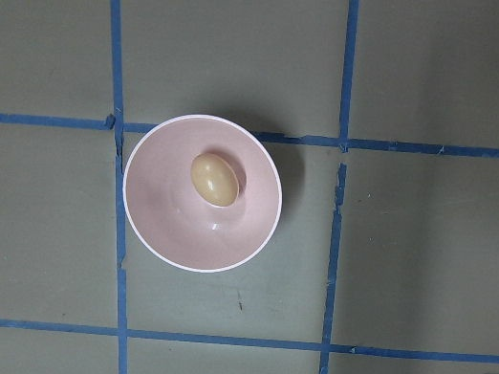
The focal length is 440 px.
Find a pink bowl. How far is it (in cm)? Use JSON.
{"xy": [194, 234], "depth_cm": 47.5}
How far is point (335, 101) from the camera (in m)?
0.462
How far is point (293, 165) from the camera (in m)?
0.478
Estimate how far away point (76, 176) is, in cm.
48.5
